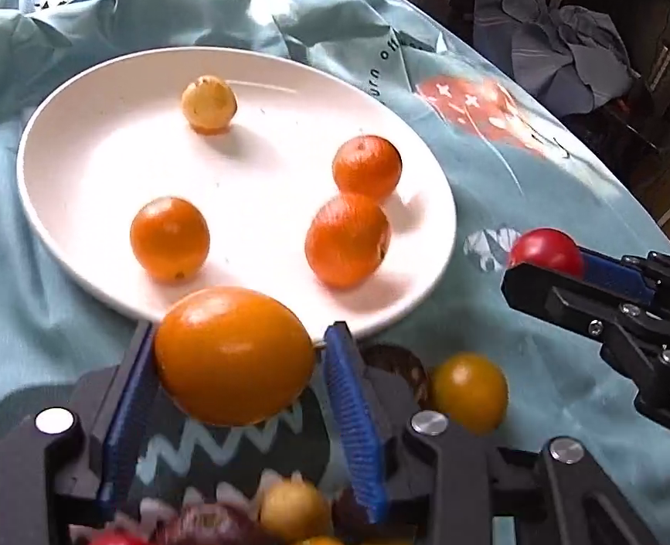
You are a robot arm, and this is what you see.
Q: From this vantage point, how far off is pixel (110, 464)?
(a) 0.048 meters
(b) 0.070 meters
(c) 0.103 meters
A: (b)
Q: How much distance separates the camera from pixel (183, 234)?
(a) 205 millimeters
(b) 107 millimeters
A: (a)
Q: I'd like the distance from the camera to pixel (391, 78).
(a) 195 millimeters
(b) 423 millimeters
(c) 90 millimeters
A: (b)
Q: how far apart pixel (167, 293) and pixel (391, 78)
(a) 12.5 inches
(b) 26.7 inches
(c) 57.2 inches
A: (a)
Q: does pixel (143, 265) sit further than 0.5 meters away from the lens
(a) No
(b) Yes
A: (a)
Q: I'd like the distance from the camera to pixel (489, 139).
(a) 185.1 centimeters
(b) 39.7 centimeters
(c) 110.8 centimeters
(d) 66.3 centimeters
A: (b)
